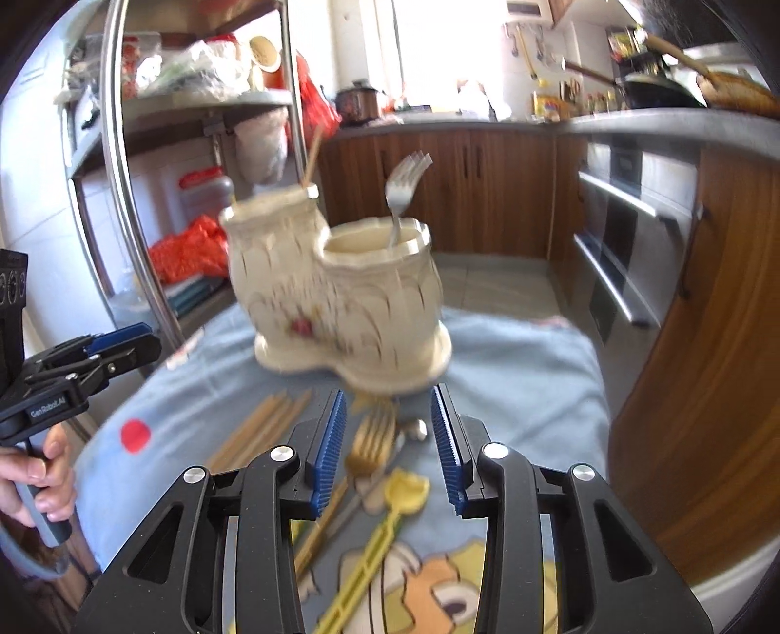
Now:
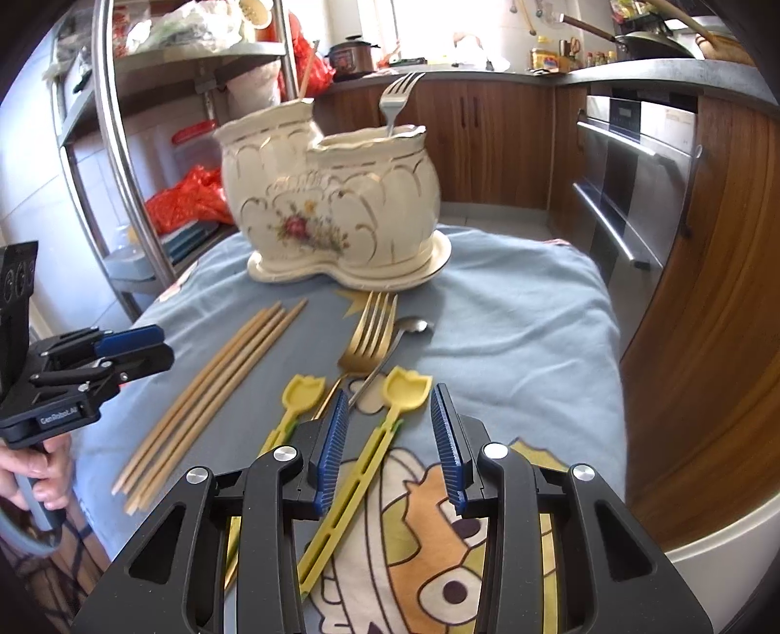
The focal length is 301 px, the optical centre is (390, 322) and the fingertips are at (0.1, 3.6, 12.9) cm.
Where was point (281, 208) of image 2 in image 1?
[288, 308]
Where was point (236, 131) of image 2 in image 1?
[243, 225]
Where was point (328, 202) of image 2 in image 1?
[334, 310]
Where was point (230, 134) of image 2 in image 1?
[237, 227]
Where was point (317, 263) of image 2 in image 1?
[322, 358]
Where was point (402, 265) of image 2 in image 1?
[405, 368]
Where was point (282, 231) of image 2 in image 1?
[288, 329]
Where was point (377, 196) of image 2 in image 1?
[382, 309]
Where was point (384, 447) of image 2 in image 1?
[386, 543]
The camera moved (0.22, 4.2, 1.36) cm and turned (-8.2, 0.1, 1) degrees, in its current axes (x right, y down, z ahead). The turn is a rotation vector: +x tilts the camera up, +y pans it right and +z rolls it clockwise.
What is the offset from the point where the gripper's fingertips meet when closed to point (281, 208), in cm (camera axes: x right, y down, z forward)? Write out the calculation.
Same point in image 1: (288, 308)
Lens distortion: too large to triangulate
Depth ≈ 19.1 cm
Right of the camera ≈ -7.7 cm
Down from the camera ≈ -8.0 cm
Offset = (right, down, depth) - fingertips = (-7.7, -8.0, 19.1) - (0.1, 3.6, 12.9) = (-7.8, -11.6, 6.2) cm
Between the fingers? no
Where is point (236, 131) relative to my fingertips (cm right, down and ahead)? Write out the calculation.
Same point in image 1: (243, 225)
Lens distortion: too large to triangulate
Depth ≈ 15.6 cm
Right of the camera ≈ -10.6 cm
Down from the camera ≈ -13.1 cm
Offset = (right, down, depth) - fingertips = (-10.6, -13.1, 15.6) - (0.1, 3.6, 12.9) = (-10.7, -16.7, 2.7) cm
Between the fingers? no
